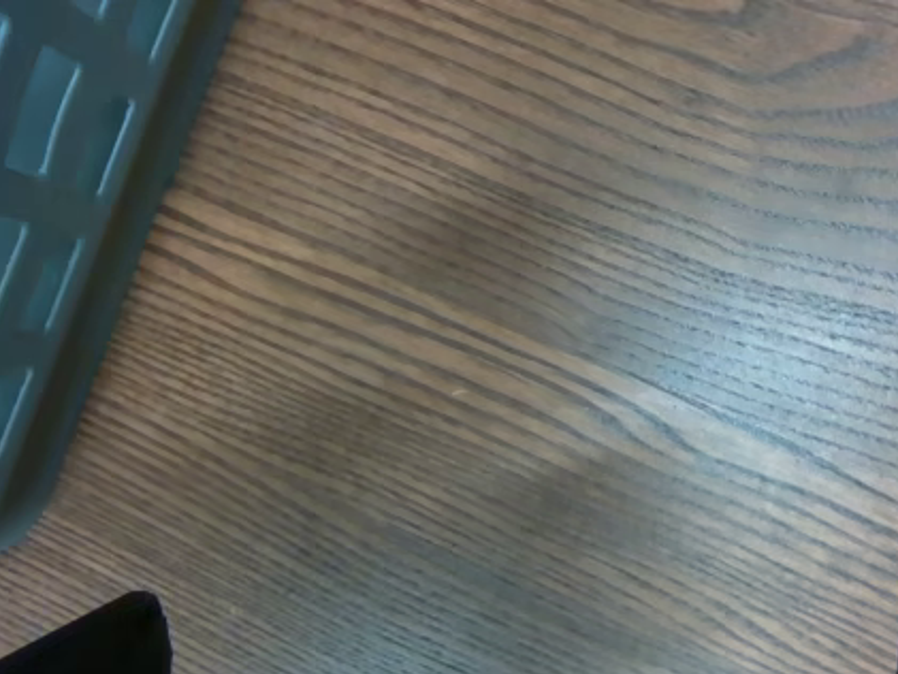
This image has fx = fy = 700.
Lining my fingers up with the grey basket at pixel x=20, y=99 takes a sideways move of 10.0 centimeters left.
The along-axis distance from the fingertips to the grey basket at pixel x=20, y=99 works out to 7.7 centimeters.
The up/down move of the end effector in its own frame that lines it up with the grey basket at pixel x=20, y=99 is 6.3 centimeters up.
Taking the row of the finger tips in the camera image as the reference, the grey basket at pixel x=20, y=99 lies above it.
